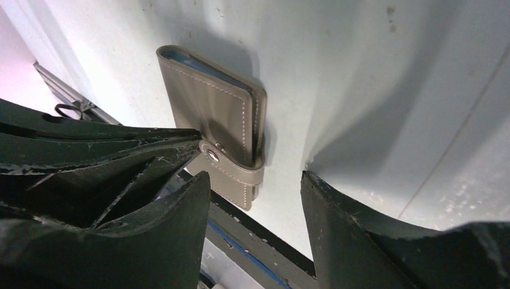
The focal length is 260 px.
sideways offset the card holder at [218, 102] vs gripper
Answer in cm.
Left: 1.9 cm
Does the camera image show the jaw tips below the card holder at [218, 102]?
Yes
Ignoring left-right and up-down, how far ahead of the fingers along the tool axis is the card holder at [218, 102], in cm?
2.1 cm
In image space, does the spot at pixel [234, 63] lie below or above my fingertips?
Above
